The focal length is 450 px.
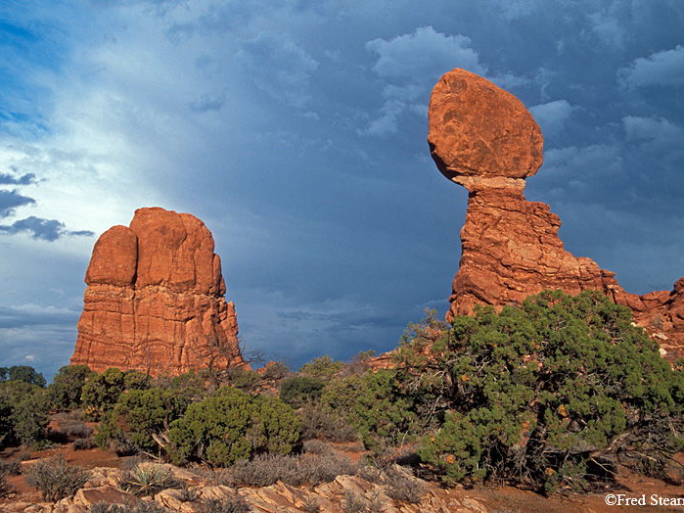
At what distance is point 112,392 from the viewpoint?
1809 cm

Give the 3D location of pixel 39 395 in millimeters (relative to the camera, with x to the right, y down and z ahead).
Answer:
(-16249, 7441, 23924)

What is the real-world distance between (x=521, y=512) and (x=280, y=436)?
7.10 metres

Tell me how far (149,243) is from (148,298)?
20.4 feet

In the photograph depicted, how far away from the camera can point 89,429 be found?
62.1ft

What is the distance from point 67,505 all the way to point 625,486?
1353cm

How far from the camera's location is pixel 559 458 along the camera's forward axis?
37.9 ft

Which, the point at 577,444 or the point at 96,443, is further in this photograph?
the point at 96,443

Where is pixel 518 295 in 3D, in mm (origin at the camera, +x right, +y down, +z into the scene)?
(12838, 2821, 32666)

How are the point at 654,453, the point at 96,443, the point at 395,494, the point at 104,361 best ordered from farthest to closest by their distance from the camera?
the point at 104,361
the point at 96,443
the point at 654,453
the point at 395,494

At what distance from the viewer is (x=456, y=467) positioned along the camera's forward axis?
375 inches

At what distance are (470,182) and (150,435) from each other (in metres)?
29.5

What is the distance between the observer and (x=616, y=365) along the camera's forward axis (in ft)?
32.5

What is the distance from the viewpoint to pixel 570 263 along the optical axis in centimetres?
3426

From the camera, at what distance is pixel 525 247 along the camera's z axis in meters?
34.1

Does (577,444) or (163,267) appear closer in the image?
(577,444)

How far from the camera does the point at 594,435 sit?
939 cm

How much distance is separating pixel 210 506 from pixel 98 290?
152 feet

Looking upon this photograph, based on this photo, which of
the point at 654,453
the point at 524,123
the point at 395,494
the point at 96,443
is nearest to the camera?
the point at 395,494

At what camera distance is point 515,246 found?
112 feet

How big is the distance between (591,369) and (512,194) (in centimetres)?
2799

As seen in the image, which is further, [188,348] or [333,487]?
[188,348]

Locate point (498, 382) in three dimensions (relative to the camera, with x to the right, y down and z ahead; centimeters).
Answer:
(350, 281, 1002)
